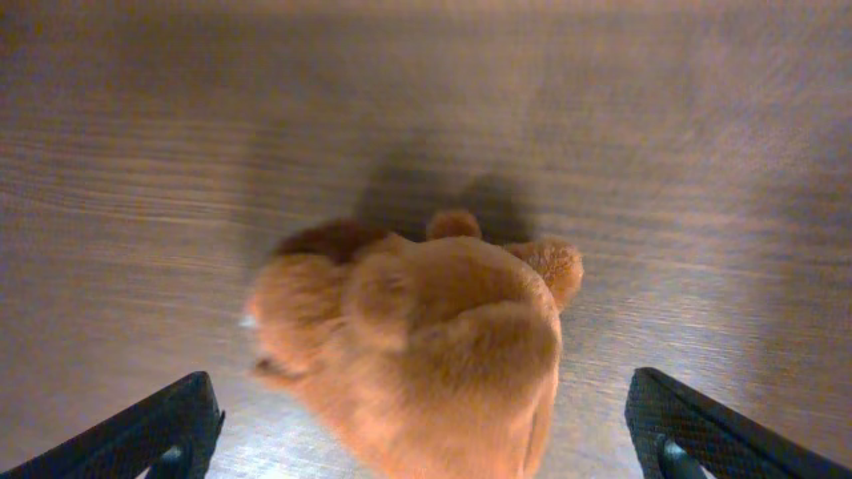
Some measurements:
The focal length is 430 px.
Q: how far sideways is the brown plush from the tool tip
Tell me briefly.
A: About 0.005m left, I think.
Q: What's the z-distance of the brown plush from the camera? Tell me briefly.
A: 0.129m or so.
